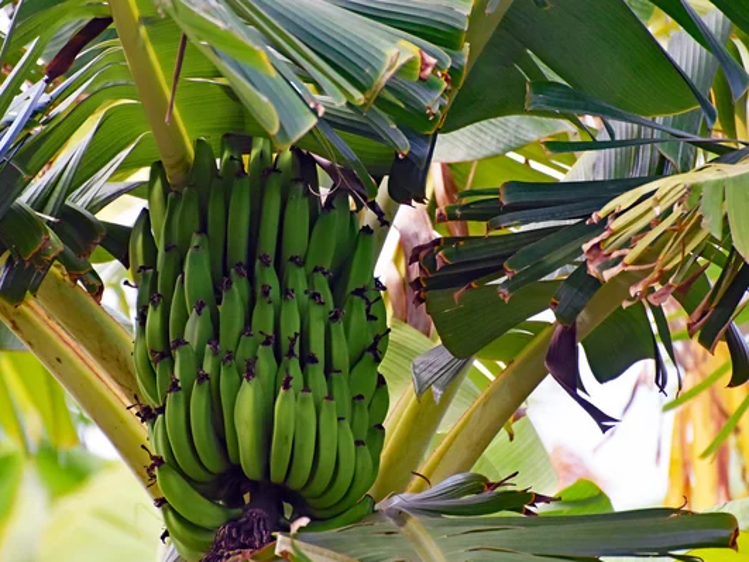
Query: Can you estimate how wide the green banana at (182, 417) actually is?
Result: 0.1 feet.
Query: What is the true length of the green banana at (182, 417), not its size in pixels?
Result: 0.6 feet.
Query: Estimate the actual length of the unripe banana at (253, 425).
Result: 0.5 feet.
